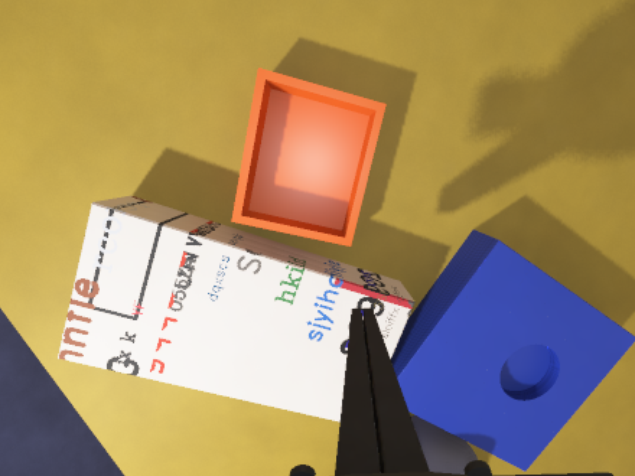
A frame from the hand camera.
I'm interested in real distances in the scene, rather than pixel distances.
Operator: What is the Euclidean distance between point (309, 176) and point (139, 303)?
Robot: 10.6 centimetres.
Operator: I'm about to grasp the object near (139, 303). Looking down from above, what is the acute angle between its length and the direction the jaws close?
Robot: 20 degrees.
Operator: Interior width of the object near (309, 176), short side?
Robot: 5.4 centimetres.
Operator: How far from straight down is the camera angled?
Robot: 13 degrees.
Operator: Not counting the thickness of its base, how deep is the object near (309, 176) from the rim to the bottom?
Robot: 1.9 centimetres.
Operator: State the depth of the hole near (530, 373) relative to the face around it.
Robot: 0.8 centimetres.
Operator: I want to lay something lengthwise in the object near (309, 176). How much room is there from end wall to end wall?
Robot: 6.6 centimetres.
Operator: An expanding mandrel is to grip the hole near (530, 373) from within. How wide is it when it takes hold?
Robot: 3.8 centimetres.
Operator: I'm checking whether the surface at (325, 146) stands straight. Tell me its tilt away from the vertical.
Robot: 90 degrees.
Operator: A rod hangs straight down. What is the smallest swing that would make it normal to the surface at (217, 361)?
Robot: 0 degrees.
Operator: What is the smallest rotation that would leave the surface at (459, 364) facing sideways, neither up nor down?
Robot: 90 degrees.
